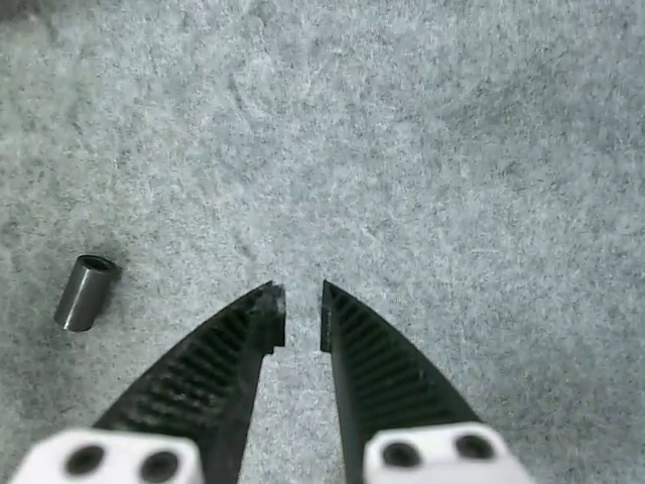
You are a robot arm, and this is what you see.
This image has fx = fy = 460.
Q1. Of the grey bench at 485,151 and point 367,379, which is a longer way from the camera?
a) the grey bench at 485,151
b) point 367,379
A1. a)

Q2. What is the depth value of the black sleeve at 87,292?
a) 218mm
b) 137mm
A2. a)

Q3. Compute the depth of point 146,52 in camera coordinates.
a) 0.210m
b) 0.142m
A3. a)

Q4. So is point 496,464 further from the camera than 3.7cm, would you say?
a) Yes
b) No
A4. a)

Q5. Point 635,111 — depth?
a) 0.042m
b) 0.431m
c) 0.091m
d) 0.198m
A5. d)

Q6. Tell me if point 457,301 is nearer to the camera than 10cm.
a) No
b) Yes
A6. a)

